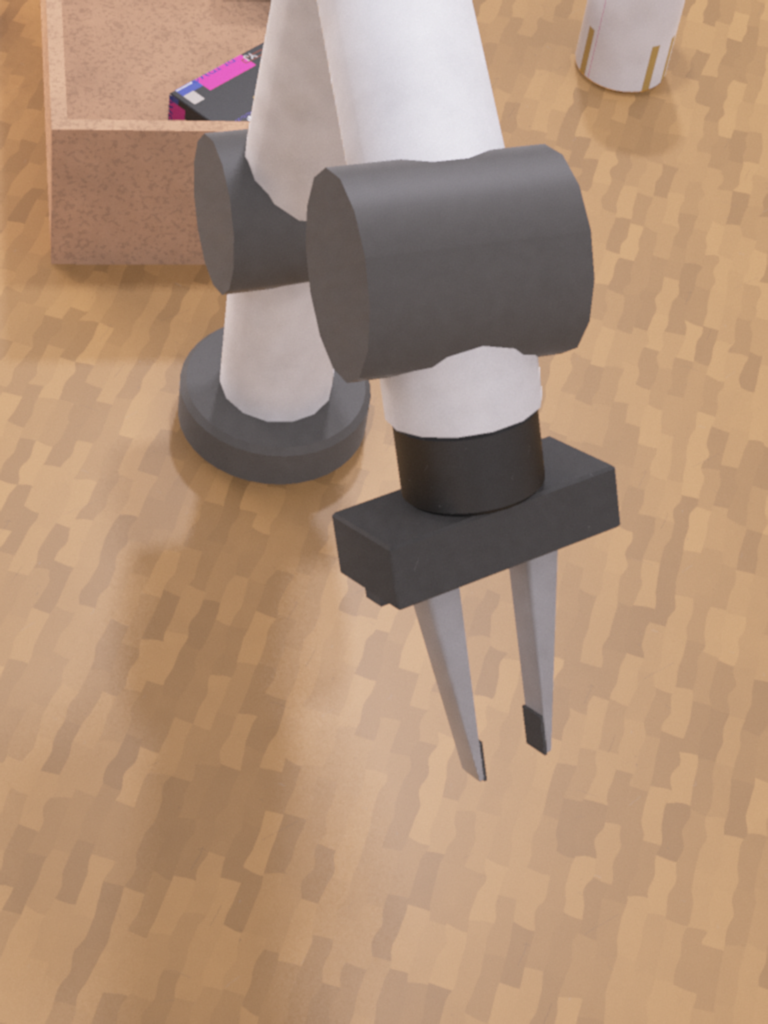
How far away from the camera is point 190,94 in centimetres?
156.3

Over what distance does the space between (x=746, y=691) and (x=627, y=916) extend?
0.613ft

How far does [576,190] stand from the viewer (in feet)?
3.115

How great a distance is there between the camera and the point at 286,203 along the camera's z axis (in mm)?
1251

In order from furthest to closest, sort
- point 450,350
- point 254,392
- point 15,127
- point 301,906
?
point 15,127 > point 254,392 > point 301,906 > point 450,350

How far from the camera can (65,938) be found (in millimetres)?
1172

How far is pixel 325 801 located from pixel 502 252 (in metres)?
0.430

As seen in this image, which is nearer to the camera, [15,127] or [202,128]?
[202,128]

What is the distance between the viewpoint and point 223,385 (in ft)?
4.614

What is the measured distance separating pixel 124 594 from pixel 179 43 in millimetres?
552

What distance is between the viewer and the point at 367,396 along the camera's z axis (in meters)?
1.423

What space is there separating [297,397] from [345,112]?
399 mm

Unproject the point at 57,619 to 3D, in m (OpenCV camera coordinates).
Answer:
(-0.198, 0.065, 1.314)

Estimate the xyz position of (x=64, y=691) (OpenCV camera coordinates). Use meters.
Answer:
(-0.189, 0.106, 1.280)

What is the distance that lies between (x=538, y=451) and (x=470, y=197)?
0.428ft

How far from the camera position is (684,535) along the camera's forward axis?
1.420 meters

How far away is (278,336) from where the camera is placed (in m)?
1.338

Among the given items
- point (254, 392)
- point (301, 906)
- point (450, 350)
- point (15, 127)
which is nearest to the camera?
point (450, 350)

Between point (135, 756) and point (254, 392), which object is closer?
point (135, 756)

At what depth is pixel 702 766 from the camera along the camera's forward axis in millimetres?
1299

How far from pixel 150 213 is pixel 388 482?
259 millimetres

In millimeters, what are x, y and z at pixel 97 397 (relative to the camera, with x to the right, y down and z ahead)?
(-190, -76, 1439)
